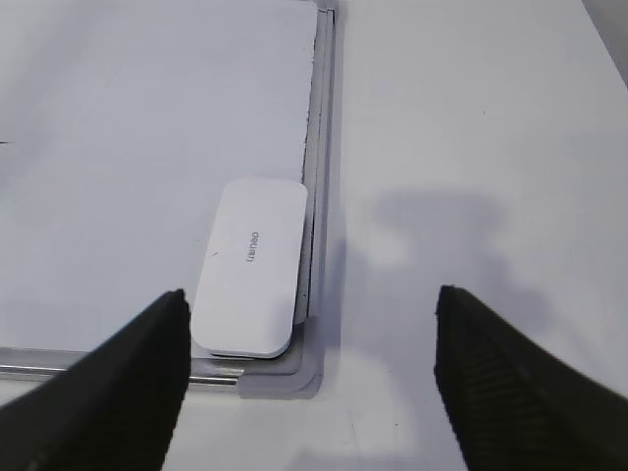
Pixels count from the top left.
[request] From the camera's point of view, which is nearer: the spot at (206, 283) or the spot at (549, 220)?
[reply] spot at (206, 283)
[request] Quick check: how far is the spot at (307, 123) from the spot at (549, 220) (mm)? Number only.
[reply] 215
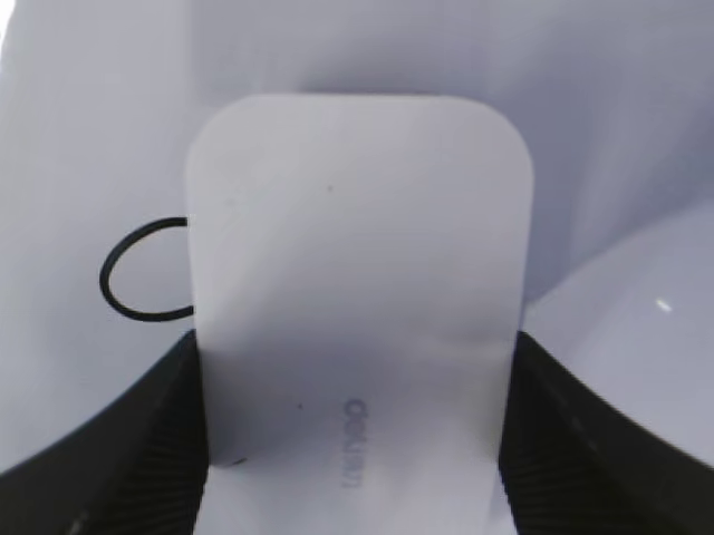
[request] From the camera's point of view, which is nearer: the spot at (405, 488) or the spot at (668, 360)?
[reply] spot at (405, 488)
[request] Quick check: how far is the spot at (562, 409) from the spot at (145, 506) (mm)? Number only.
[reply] 62
